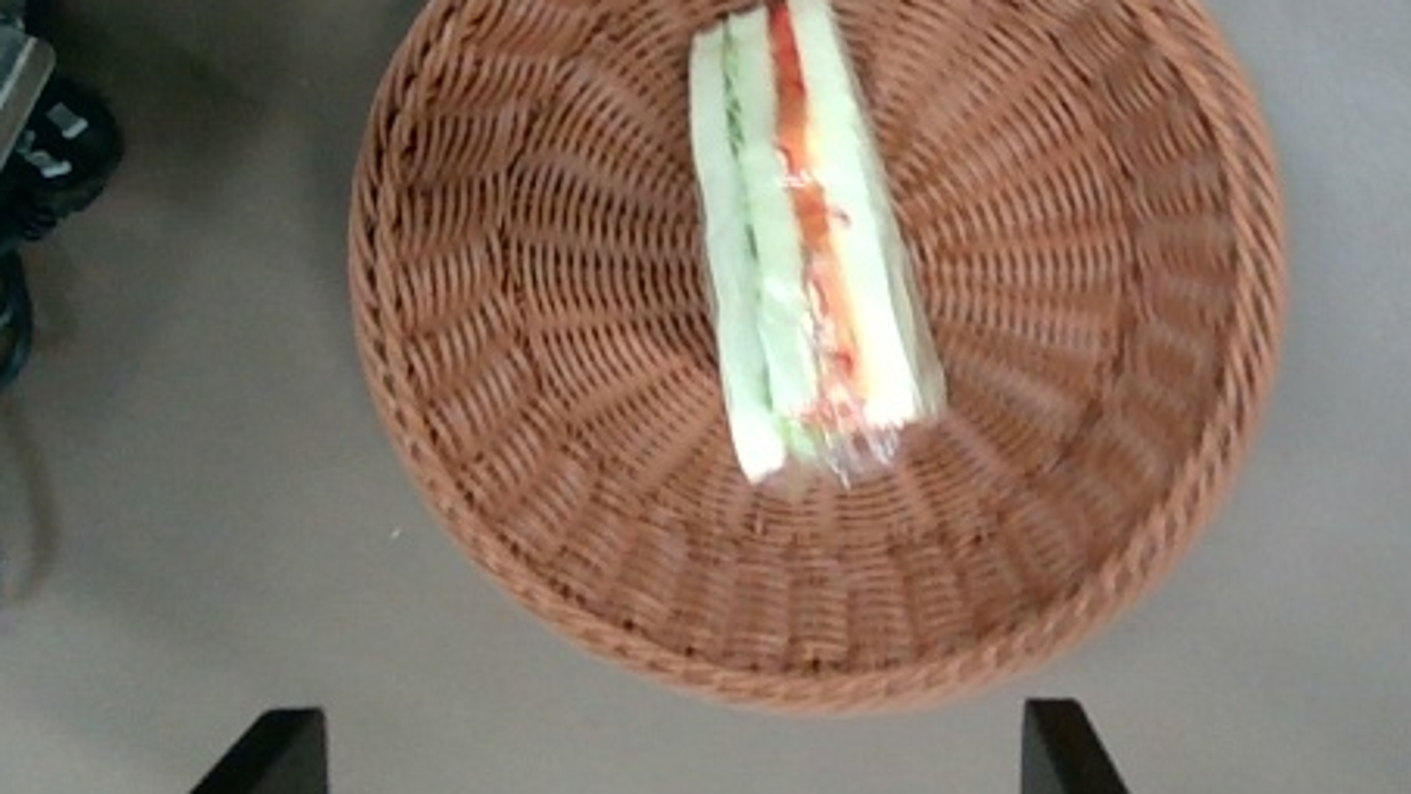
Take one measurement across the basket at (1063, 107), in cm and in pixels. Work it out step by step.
Actual span ≈ 28.9 cm
Opposite edges: (377, 97), (1254, 419)
Span in the image = √((1254 - 377)² + (419 - 97)²) = 934 px
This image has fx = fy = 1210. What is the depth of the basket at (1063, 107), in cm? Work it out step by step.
Depth = focal length · actual span / span in the image = 1210 · 28.9 / 934 = 37.4 cm
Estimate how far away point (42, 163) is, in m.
0.397
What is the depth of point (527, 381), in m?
0.432
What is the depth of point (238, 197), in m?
0.434
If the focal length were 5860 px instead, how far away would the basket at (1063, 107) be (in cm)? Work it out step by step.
Depth = focal length · actual span / span in the image = 5860 · 28.9 / 934 = 181.3 cm
